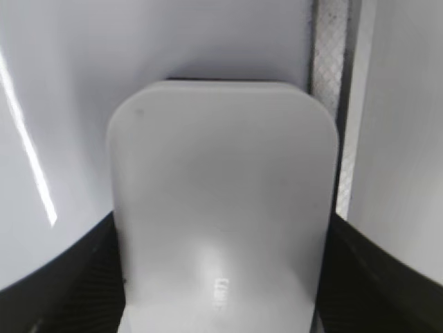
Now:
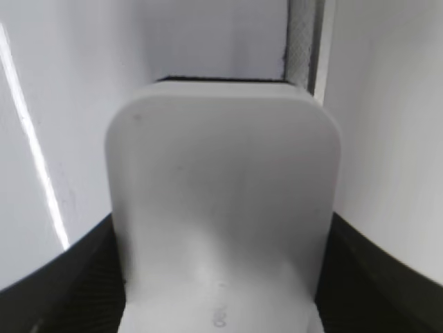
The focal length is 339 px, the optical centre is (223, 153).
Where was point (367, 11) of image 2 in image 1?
out of view
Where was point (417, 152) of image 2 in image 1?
out of view
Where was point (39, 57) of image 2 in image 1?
out of view
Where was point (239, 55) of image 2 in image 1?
out of view
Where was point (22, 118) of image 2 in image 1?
out of view
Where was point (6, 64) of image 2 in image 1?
out of view
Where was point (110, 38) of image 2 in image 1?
out of view
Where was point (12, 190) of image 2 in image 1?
out of view
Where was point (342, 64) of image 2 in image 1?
out of view
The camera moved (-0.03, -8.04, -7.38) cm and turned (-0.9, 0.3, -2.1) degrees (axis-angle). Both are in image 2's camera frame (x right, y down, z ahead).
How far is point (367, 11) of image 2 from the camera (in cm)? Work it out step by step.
Match in image 1: out of view, so can't triangulate
Depth: about 14.7 cm
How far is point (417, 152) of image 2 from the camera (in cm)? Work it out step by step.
Match in image 1: out of view, so can't triangulate
Depth: about 17.6 cm
